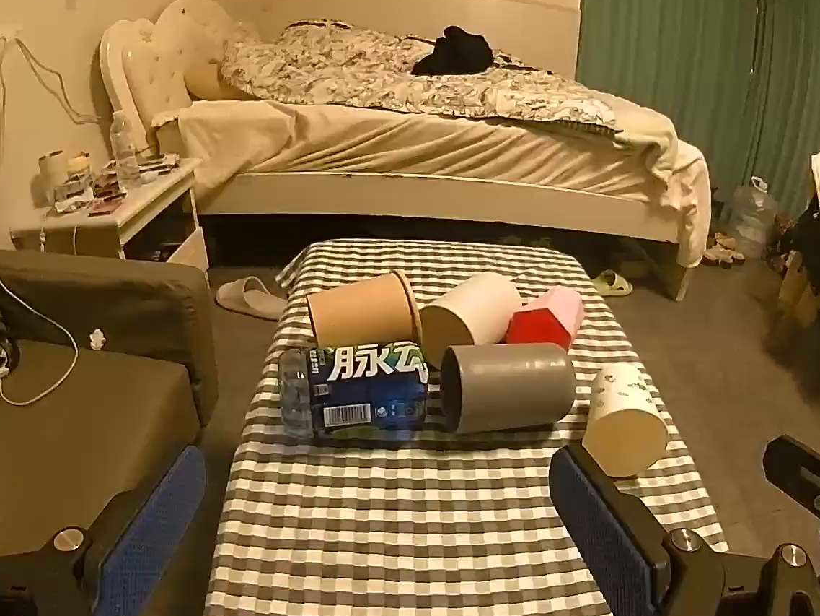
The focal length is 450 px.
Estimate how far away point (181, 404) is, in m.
0.717
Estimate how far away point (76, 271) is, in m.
0.687
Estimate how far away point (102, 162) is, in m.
1.208
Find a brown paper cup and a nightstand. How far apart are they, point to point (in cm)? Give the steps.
Brown paper cup: pixel (370, 309), depth ~ 37.4 cm
Nightstand: pixel (125, 227), depth ~ 89.1 cm
Offset in the image plane ~ 60.6 cm
Depth offset = 89.1 - 37.4 = 51.7 cm
Distance = sqrt(offset in the image plane**2 + depth offset**2) = sqrt(60.6**2 + 51.7**2) = 79.7 cm
